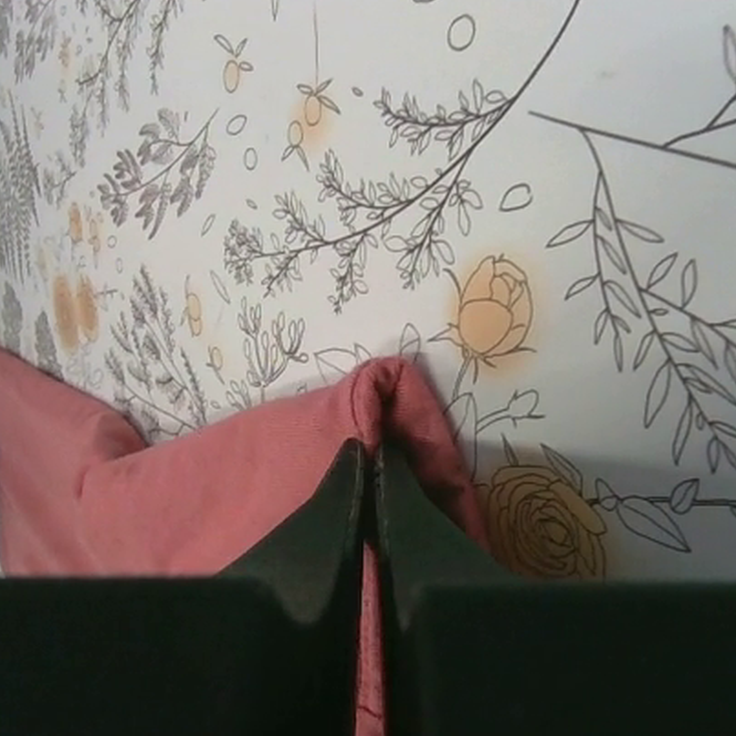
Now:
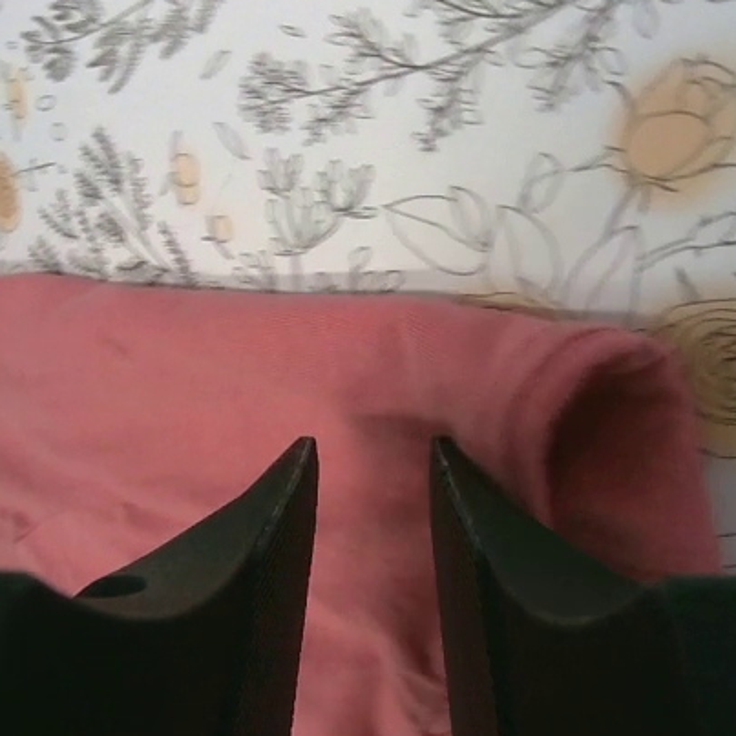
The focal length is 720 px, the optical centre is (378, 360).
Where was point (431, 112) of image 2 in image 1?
[338, 280]
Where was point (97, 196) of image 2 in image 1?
[143, 320]
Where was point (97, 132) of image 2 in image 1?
[142, 269]
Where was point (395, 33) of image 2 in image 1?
[312, 213]
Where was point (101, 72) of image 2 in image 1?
[143, 221]
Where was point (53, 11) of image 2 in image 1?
[114, 171]
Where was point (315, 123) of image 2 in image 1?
[268, 279]
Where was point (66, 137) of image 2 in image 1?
[124, 270]
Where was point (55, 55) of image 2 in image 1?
[116, 205]
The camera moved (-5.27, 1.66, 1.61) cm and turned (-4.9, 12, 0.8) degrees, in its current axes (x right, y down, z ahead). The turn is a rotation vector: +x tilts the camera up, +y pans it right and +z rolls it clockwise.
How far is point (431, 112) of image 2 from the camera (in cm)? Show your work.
Match in image 1: (338, 280)
Lens distortion: small
Without the rotation = (338, 280) rotated by (4.9, -12, -0.8) degrees = (179, 214)
Disparity in x = 179 - 431 = -252 px
Pixels from centre = 179 - 378 = -199 px
Depth = (focal length * move right - pixels from centre * move ahead) / disparity = (720 * (-5.27) - (-199) * 1.61) / (-252) = (-3794.4 - (-320.39)) / (-252) = -3474.01 / (-252) = 13.8 cm
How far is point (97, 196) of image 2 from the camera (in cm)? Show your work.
Match in image 1: (143, 320)
Lens distortion: small
Without the rotation = (143, 320) rotated by (4.9, -12, -0.8) degrees = (-43, 255)
Disparity in x = -43 - 97 = -140 px
Pixels from centre = -43 - 378 = -421 px
Depth = (focal length * move right - pixels from centre * move ahead) / disparity = (720 * (-5.27) - (-421) * 1.61) / (-140) = (-3794.4 - (-677.81)) / (-140) = -3116.59 / (-140) = 22.3 cm
